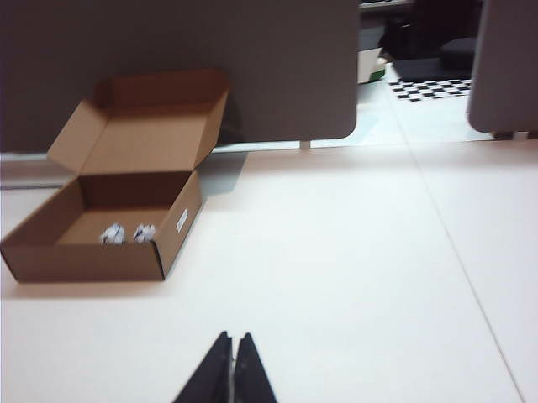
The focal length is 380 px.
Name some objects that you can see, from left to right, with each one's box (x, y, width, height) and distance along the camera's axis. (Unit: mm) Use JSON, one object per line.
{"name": "brown cardboard box", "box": [0, 70, 229, 212], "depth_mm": 653}
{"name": "gray desk divider", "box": [0, 0, 359, 152], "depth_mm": 687}
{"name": "crumpled paper ball", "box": [99, 222, 25, 22], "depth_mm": 525}
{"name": "crumpled paper ball", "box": [134, 224, 22, 19], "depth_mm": 516}
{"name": "black and white checkerboard", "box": [388, 80, 84, 22], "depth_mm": 1039}
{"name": "gray desk divider", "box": [468, 0, 70, 132], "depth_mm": 680}

